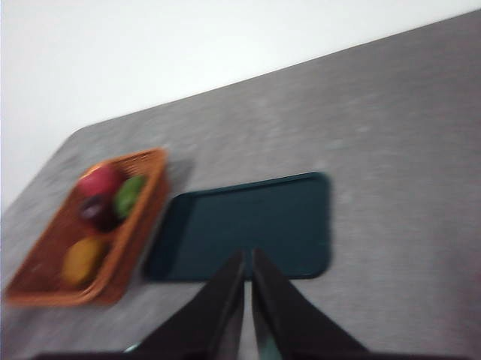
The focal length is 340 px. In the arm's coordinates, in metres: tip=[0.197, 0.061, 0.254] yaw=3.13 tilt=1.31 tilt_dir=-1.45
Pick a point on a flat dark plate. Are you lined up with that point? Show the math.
Flat dark plate: at (248, 226)
Spot straight below the gripper: below the picture
Error right in the picture: about -0.103 m
Error up in the picture: about 0.247 m
Picture right, in the arm's axes = (cos(yaw), sin(yaw)) = (cos(3.13), sin(3.13)) = (-1.000, 0.012)
Picture up, in the arm's axes = (-sin(yaw), cos(yaw)) = (-0.012, -1.000)
Move = error right * picture right + error up * picture up = -0.103 * (-1.000, 0.012) + 0.247 * (-0.012, -1.000) = (0.100, -0.248) m
Target = tip + move = (0.197, 0.061) + (0.100, -0.248) = (0.297, -0.187) m
Distance to move = sqrt(0.100^2 + (-0.248)^2) = 0.267 m
Lined up (within 0.02 m)? 0.267 >= 0.02, so no
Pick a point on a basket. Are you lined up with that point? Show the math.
Basket: at (131, 226)
Spot straight below the gripper: below the picture
Error right in the picture: about -0.251 m
Error up in the picture: about 0.252 m
Picture right, in the arm's axes = (cos(yaw), sin(yaw)) = (cos(3.13), sin(3.13)) = (-1.000, 0.012)
Picture up, in the arm's axes = (-sin(yaw), cos(yaw)) = (-0.012, -1.000)
Move = error right * picture right + error up * picture up = -0.251 * (-1.000, 0.012) + 0.252 * (-0.012, -1.000) = (0.248, -0.255) m
Target = tip + move = (0.197, 0.061) + (0.248, -0.255) = (0.445, -0.194) m
Distance to move = sqrt(0.248^2 + (-0.255)^2) = 0.356 m
Lined up (within 0.02 m)? 0.356 >= 0.02, so no
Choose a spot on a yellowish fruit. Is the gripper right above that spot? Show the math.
Yellowish fruit: at (83, 259)
Spot straight below the gripper: below the picture
Error right in the picture: about -0.330 m
Error up in the picture: about 0.226 m
Picture right, in the arm's axes = (cos(yaw), sin(yaw)) = (cos(3.13), sin(3.13)) = (-1.000, 0.012)
Picture up, in the arm's axes = (-sin(yaw), cos(yaw)) = (-0.012, -1.000)
Move = error right * picture right + error up * picture up = -0.330 * (-1.000, 0.012) + 0.226 * (-0.012, -1.000) = (0.327, -0.230) m
Target = tip + move = (0.197, 0.061) + (0.327, -0.230) = (0.524, -0.169) m
Distance to move = sqrt(0.327^2 + (-0.230)^2) = 0.400 m
Lined up (within 0.02 m)? 0.400 >= 0.02, so no
